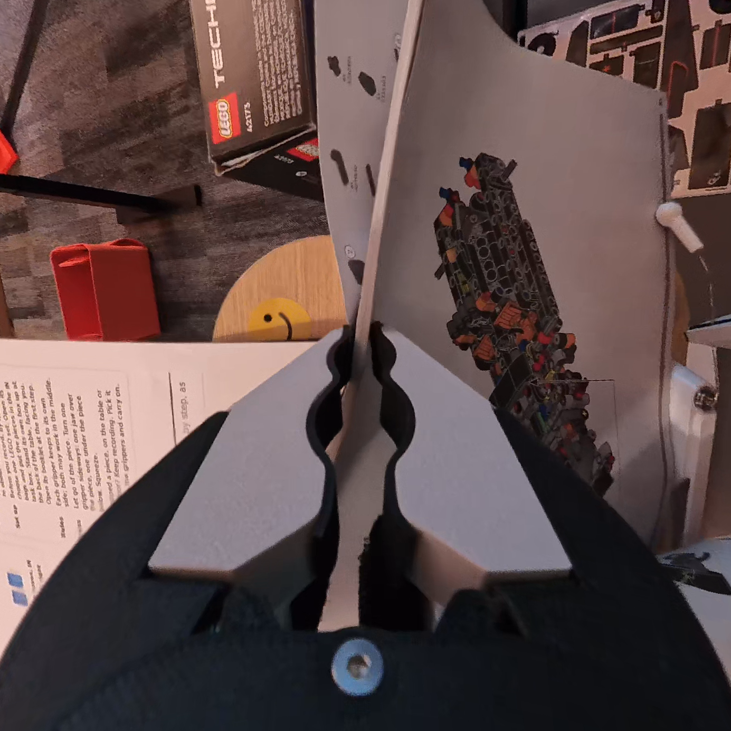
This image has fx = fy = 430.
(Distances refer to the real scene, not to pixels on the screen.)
* **point <104, 285> to point <91, 344> straight line:** 1841 mm
* **point <513, 55> camera range:** 173 mm
* **point <231, 193> / point <513, 55> distance:** 1596 mm
* **camera range to point <91, 344>:** 169 mm
